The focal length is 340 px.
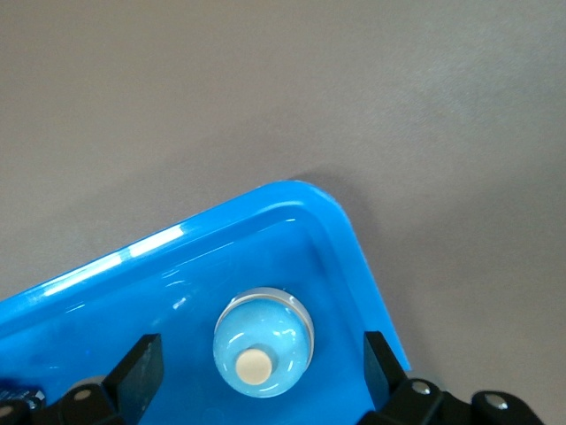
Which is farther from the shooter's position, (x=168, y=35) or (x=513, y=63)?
(x=168, y=35)

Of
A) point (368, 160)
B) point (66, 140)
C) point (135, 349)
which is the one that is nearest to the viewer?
point (135, 349)

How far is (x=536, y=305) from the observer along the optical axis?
8.33 inches

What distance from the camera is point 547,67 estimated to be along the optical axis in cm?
20.0

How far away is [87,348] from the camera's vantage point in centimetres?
24.2

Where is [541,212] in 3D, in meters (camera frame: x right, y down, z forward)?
(0.157, -0.001, 0.207)

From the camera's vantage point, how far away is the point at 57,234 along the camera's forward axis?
9.55 inches

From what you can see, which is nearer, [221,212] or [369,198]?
[221,212]

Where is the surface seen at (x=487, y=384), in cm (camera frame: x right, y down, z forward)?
(13.1, 11.0, 21.9)

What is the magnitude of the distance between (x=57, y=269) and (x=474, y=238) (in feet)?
0.94

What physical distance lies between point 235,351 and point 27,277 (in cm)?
17.2

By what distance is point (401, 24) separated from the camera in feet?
0.68

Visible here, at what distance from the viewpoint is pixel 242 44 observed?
0.715ft

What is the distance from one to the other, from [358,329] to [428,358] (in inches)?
1.94

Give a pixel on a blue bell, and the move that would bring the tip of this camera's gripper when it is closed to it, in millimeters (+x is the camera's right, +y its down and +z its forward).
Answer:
(264, 342), offset (-1, 12, 27)

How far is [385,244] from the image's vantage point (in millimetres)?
218

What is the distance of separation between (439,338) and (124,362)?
18.7 cm

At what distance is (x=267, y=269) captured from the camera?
22.5cm
